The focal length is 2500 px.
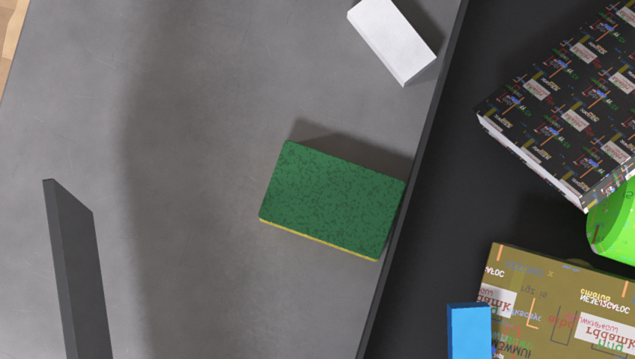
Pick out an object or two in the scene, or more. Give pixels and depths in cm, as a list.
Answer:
- sponge (331, 200): 216.8 cm

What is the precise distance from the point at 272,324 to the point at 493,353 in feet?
0.69

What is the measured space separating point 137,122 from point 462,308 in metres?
0.35

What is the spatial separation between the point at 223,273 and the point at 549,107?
32.7 centimetres

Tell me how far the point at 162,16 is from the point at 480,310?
1.316ft

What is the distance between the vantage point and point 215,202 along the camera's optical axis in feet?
7.24

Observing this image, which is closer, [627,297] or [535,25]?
[627,297]

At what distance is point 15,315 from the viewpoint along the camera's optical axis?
219.9 cm

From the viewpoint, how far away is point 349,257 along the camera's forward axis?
2204 millimetres

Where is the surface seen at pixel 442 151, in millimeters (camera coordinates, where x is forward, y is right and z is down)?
(2209, 110, -25)

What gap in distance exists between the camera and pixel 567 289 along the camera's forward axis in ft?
6.88

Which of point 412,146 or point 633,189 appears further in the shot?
point 412,146

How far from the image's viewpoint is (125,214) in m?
2.21

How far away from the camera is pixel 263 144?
7.260 feet

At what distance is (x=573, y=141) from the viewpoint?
6.824 ft

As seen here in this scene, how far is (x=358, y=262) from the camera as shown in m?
2.20

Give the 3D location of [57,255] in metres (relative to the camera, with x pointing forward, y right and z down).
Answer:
(1.761, -0.183, 0.054)
